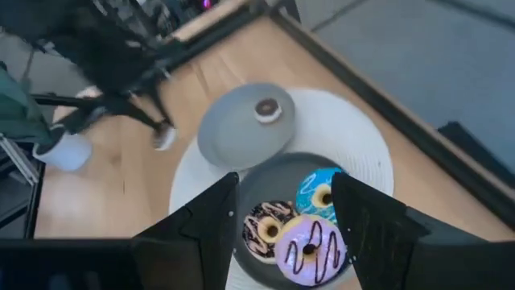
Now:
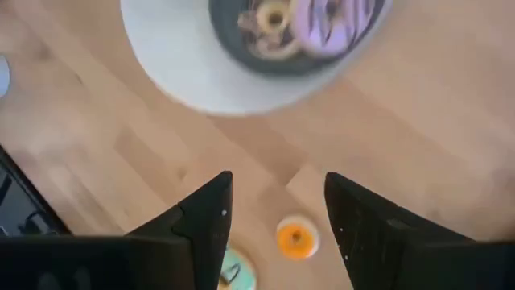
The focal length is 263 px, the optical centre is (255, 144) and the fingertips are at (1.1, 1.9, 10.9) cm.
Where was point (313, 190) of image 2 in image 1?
out of view
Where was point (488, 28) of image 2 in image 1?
out of view
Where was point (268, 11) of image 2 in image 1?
[266, 225]
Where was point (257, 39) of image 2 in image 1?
[251, 239]
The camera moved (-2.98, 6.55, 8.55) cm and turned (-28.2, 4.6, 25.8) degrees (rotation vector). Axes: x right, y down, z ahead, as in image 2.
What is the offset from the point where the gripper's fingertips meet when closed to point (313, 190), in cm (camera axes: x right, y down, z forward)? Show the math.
Match in image 1: out of view, so can't triangulate
Depth ≈ 28.1 cm
Right of the camera = (x − centre x) × depth / focal length = (313 − 255) × 28.1 / 263 = 6.2 cm
Down from the camera = (y − centre y) × depth / focal length = (190 − 144) × 28.1 / 263 = 4.9 cm
From the fingertips = (right, down, depth) − fingertips = (6.2, 4.9, 28.1) − (1.1, 1.9, 10.9) = (5.1, 3.0, 17.2) cm
Would closing now pinch that exact spot? no
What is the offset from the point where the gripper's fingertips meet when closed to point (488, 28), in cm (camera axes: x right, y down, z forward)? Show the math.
Match in image 1: out of view, so can't triangulate
Depth ≈ 21.8 cm
Right of the camera ≈ 19.6 cm
Down from the camera ≈ -9.7 cm
From the fingertips = (right, down, depth) − fingertips = (19.6, -9.7, 21.8) − (1.1, 1.9, 10.9) = (18.5, -11.6, 10.9) cm
Would closing now pinch that exact spot? no
